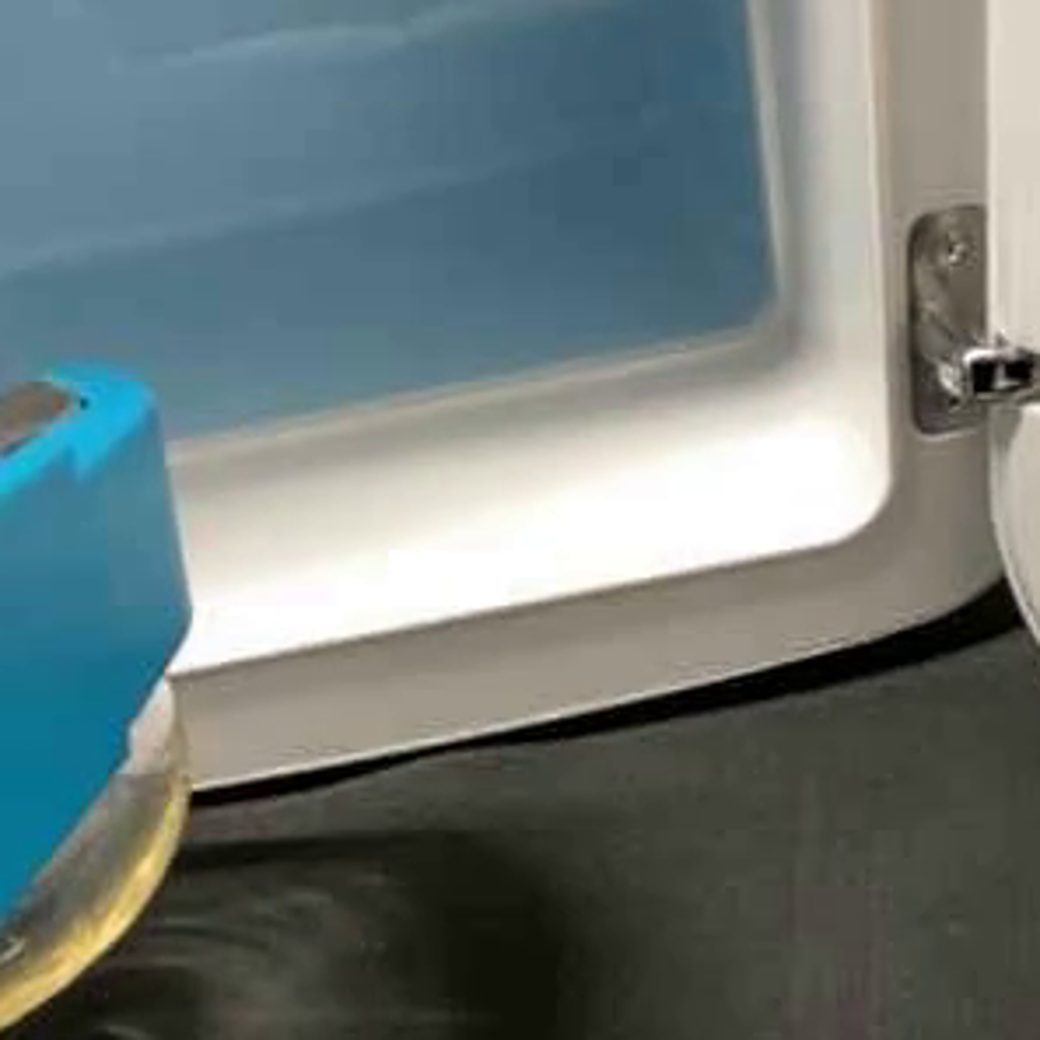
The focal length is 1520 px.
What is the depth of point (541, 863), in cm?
24.6
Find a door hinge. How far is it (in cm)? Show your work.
Location: (971, 369)
Endpoints: (916, 226), (986, 413)
Apparent size = sqrt((986 - 916)**2 + (413 - 226)**2) = 200 px
Physical size ~ 2.9 cm
Distance = focal length * physical size / apparent size = 1520 * 2.9 / 200 = 22.0 cm
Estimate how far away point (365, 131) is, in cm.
34.6
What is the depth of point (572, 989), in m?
0.224
